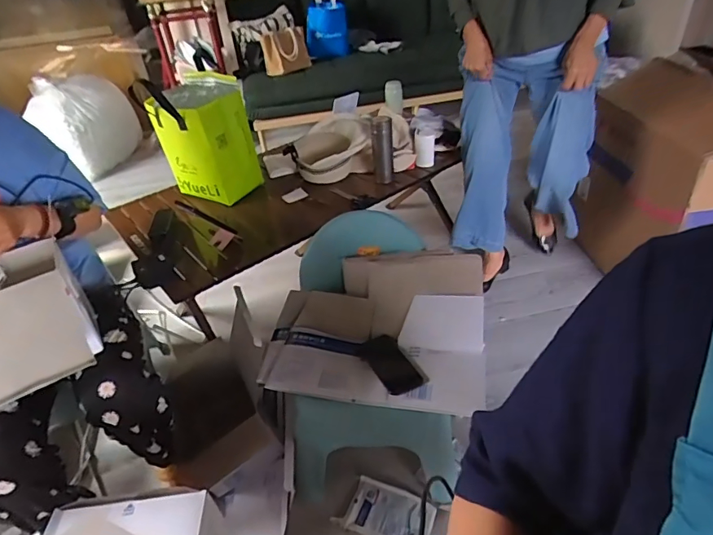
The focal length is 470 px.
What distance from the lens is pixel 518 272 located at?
1781 millimetres

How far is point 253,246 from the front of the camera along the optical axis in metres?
1.31

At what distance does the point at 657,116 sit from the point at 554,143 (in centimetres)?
32.4

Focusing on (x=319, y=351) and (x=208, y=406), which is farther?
(x=208, y=406)

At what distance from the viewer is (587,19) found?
1.19 meters

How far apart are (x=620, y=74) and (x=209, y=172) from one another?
4.708ft

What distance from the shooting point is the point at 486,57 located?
1299 mm

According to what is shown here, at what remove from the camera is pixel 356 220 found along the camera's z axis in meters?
1.08

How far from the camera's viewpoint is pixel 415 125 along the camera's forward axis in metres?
1.63

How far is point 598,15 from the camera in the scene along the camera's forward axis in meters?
1.18

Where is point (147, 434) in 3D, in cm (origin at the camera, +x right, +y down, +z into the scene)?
(-41.2, 33.0, 92.0)

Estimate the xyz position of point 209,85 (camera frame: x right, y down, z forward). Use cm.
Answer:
(-44.8, -55.7, 142.3)

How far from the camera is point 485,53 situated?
1288 mm

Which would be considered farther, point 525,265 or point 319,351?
point 525,265

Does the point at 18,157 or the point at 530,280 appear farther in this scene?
the point at 530,280

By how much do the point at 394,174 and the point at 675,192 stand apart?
0.88 m

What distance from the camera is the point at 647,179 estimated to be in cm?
146.1

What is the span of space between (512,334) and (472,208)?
1.450 ft

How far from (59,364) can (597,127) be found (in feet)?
4.98

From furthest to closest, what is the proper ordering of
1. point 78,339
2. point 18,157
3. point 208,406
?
point 208,406 > point 18,157 > point 78,339

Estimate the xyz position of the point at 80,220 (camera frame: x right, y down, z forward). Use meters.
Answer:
(-0.651, -0.110, 1.097)

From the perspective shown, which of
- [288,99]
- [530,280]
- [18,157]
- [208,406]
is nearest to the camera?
[18,157]

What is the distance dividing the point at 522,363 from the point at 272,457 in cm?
79.0
